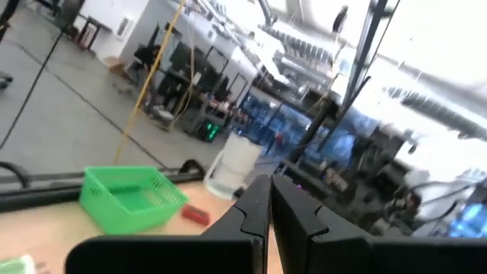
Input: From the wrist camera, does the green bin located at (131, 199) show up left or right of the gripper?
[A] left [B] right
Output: A
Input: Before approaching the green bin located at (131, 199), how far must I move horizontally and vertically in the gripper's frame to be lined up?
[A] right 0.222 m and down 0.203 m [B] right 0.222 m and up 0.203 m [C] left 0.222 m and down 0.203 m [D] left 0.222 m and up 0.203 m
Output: C
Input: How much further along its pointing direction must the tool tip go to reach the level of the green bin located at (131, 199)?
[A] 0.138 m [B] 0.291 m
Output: B
